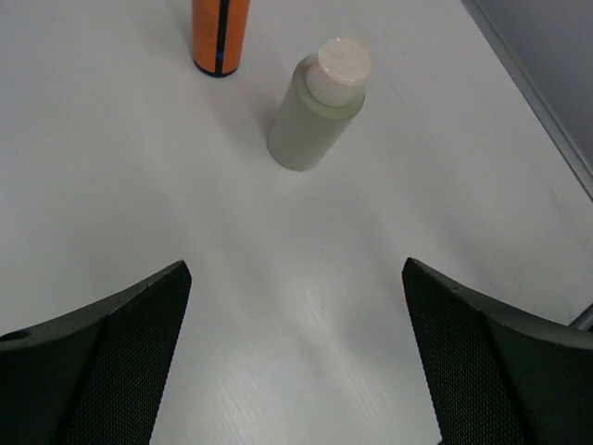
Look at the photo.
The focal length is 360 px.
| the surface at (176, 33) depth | 17 inches |
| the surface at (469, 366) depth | 4 inches |
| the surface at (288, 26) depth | 19 inches |
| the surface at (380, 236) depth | 17 inches |
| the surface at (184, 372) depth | 14 inches |
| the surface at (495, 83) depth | 22 inches |
